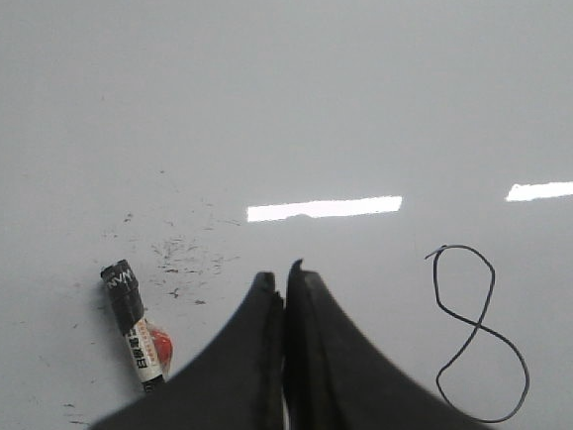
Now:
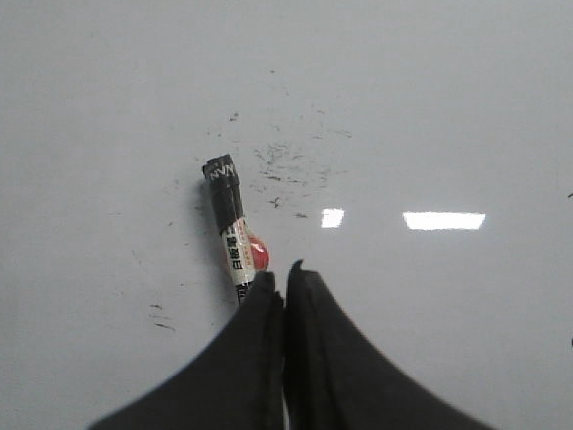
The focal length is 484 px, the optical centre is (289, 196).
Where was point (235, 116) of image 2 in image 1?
[129, 217]
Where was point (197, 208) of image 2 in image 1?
[100, 308]
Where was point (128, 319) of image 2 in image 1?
[43, 421]
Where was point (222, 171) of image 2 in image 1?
[119, 279]
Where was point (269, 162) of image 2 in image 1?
[166, 257]
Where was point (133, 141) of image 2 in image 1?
[30, 250]
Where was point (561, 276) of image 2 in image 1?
[424, 327]
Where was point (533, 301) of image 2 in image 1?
[403, 351]
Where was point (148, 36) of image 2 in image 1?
[36, 147]
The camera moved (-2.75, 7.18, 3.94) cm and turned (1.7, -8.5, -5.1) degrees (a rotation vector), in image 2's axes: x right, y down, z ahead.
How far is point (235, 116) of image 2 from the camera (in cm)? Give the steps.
Same point in image 1: (129, 217)
Lens distortion: small
Corrected for the turn = (129, 217) rotated by (-1.7, 8.5, 5.1) degrees = (203, 220)
Shift in y = 220 - 116 = 104 px
Pixels from centre = 220 - 196 = 24 px
Depth = (focal length * move down - pixels from centre * move ahead) / shift = (484 * 7.18 - 24 * 3.94) / 104 = (3475.12 - 94.56) / 104 = 3380.56 / 104 = 32.5 cm
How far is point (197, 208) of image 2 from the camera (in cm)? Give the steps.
Same point in image 1: (100, 308)
Lens distortion: small
Corrected for the turn = (100, 308) rotated by (-1.7, 8.5, 5.1) degrees = (168, 304)
Shift in y = 304 - 208 = 96 px
Pixels from centre = 304 - 196 = 108 px
Depth = (focal length * move down - pixels from centre * move ahead) / shift = (484 * 7.18 - 108 * 3.94) / 96 = (3475.12 - 425.52) / 96 = 3049.6 / 96 = 31.8 cm
